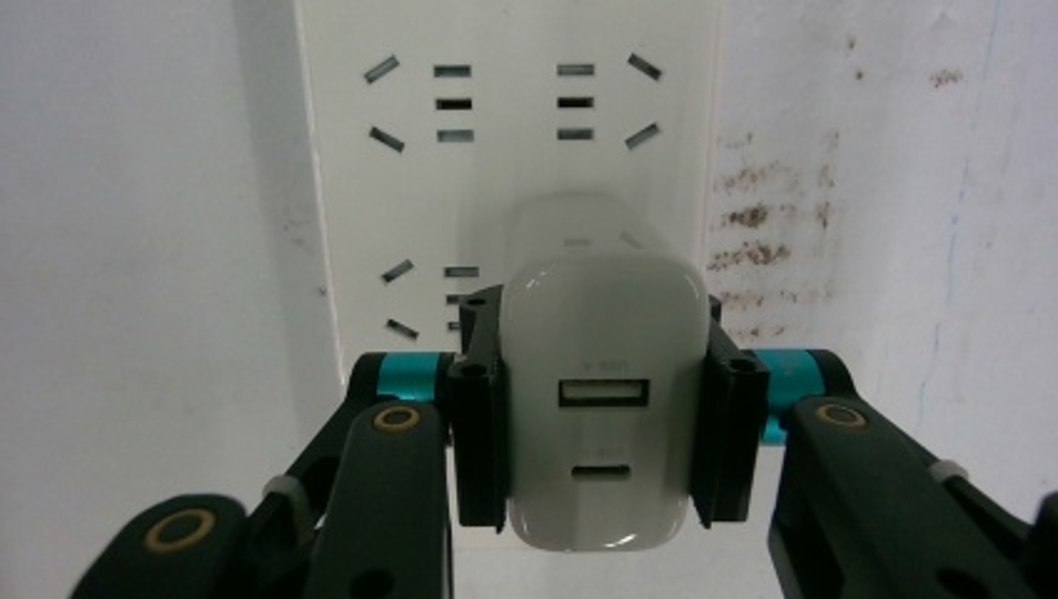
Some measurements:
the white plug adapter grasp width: 2.9 cm
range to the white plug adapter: 8.0 cm
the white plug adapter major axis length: 7.0 cm
